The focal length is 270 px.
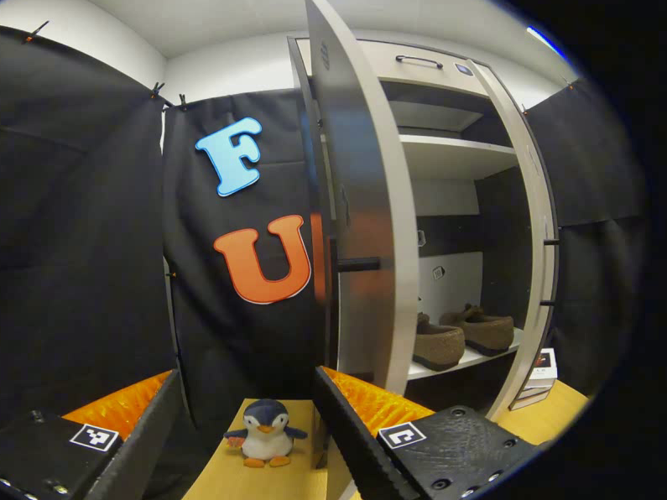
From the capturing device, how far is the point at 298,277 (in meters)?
0.971

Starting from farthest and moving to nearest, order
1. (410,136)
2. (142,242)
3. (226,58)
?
1. (226,58)
2. (142,242)
3. (410,136)

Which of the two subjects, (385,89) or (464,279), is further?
(464,279)

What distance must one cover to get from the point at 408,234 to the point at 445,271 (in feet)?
2.150

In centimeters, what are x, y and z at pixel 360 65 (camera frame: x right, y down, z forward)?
(3.4, -15.4, 15.7)

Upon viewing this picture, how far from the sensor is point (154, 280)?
788mm

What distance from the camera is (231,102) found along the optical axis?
3.110 feet

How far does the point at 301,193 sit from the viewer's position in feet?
3.255

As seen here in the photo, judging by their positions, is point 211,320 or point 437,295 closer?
point 437,295

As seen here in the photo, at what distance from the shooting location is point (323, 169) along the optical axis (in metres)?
0.395

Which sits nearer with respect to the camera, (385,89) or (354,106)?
(354,106)

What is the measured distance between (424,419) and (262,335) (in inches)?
38.43

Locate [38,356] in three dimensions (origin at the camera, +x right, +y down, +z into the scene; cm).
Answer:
(-68.5, 31.1, 29.2)

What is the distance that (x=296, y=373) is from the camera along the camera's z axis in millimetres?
977

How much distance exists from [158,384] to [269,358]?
0.961 metres

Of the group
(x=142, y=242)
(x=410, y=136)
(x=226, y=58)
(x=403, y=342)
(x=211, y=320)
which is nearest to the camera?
(x=403, y=342)

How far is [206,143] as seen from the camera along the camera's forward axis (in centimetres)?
93.1

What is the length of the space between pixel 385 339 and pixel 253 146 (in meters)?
1.017

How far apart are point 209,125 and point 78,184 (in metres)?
0.642

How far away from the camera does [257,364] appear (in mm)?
956

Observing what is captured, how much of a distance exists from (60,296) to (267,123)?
3.379 feet

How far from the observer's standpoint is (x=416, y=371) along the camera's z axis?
436 mm

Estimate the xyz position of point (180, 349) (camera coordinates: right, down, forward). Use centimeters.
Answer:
(-58.9, 46.7, 88.2)
